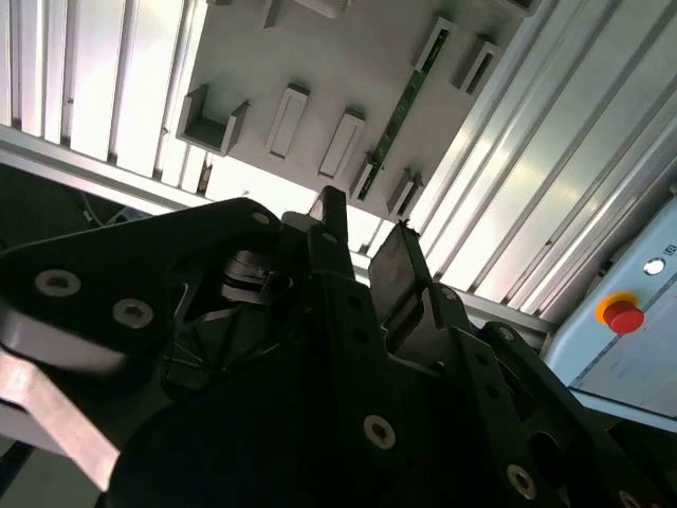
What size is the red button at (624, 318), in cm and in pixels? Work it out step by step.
Real size ≈ 3.0 cm
Endpoints: (610, 304), (636, 329)
Size in pixels = √((636 − 610)² + (329 − 304)²) = 36 px
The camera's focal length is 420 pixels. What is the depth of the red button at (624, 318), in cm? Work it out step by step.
Depth = focal length × real size ÷ size in pixels = 420 × 3.0 ÷ 36 = 35.0 cm
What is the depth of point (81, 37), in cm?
31.2
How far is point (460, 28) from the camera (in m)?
0.29
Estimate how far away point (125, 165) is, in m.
0.36
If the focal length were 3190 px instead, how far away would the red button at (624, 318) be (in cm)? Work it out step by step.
Depth = focal length × real size ÷ size in pixels = 3190 × 3.0 ÷ 36 = 265.8 cm
